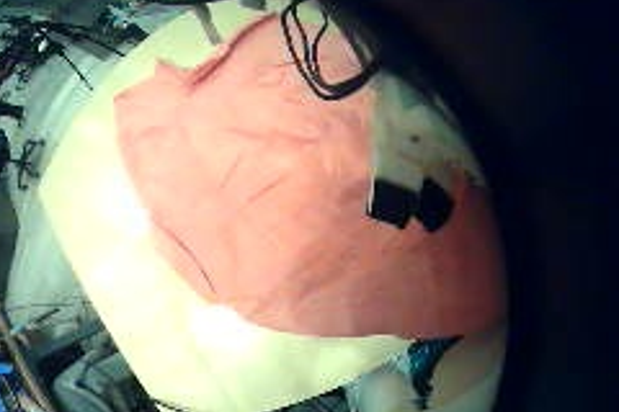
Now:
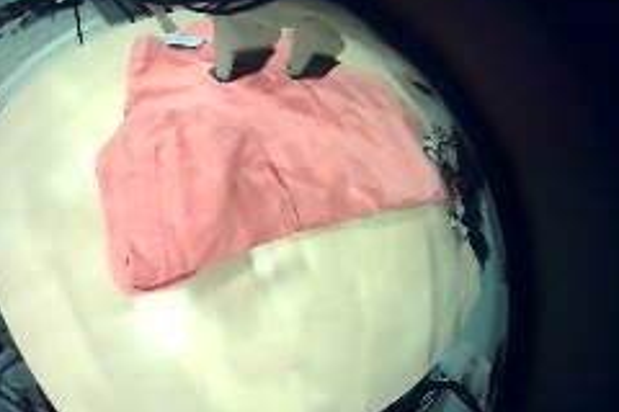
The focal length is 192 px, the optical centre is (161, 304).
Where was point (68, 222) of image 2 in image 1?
[123, 211]
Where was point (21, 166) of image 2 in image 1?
[85, 187]
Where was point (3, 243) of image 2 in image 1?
[83, 239]
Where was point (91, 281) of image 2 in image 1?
[143, 242]
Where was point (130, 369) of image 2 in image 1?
[178, 300]
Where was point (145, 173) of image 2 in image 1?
[153, 163]
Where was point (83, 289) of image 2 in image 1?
[139, 249]
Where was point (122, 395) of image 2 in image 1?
[176, 327]
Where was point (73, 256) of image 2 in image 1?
[129, 230]
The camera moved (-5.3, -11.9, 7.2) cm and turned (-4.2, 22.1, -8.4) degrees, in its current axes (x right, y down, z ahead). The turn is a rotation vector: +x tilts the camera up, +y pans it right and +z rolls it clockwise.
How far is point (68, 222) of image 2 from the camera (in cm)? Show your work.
Match in image 1: (123, 211)
Lens distortion: too large to triangulate
Depth ≈ 20.5 cm
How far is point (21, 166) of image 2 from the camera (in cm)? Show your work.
Match in image 1: (85, 187)
Lens distortion: too large to triangulate
Depth ≈ 19.7 cm
